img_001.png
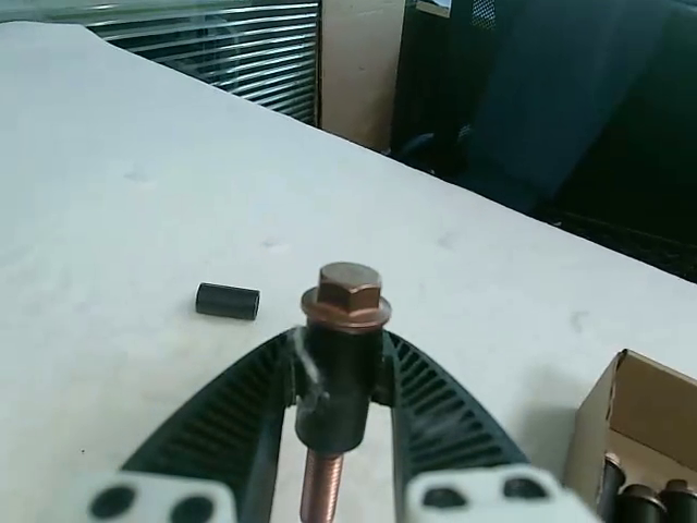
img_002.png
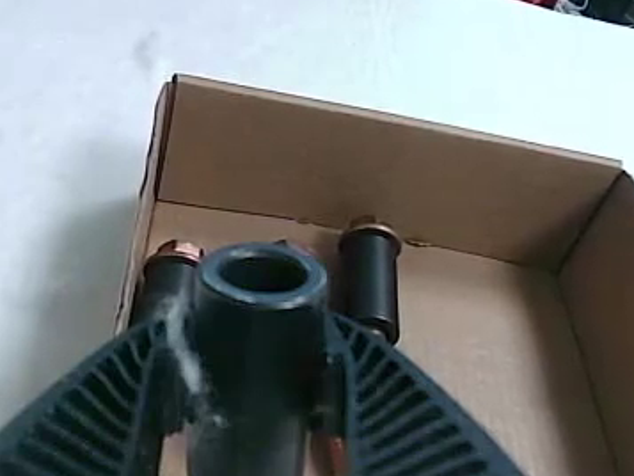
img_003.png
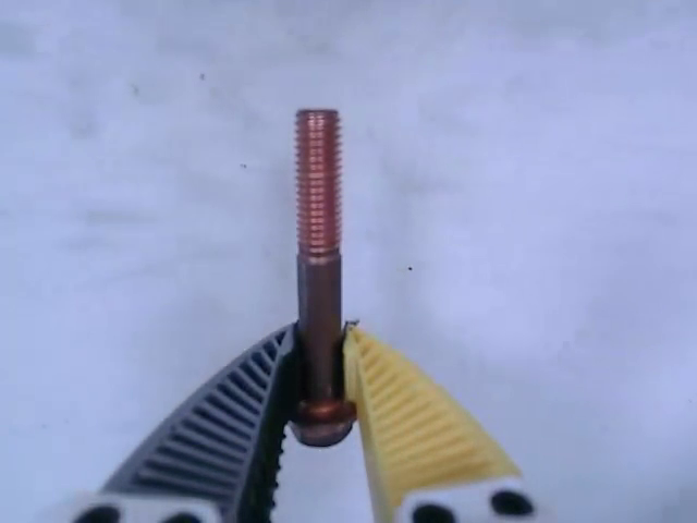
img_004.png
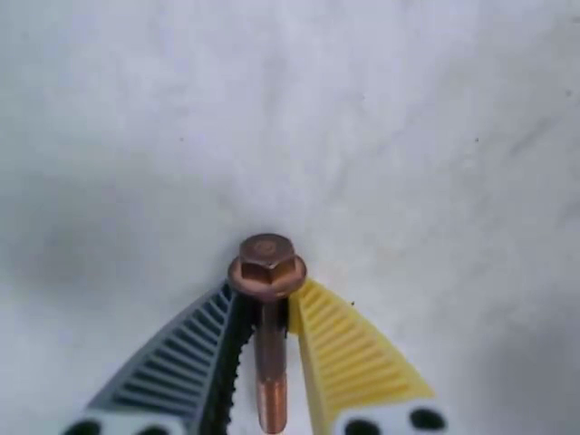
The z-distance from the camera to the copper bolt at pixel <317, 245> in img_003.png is 116 millimetres.
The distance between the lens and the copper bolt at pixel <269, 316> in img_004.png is 116 millimetres.
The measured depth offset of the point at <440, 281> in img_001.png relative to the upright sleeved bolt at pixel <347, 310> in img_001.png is 252 millimetres.
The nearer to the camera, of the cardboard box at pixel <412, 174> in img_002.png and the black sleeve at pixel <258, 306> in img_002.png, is the black sleeve.
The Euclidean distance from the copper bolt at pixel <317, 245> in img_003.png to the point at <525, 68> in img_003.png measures 80 millimetres.
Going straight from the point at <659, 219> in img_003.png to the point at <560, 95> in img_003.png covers 51 millimetres.
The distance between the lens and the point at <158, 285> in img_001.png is 307 millimetres.
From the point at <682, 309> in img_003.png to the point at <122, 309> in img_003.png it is 193 millimetres.
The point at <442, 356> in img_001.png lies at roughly 304 millimetres from the camera.
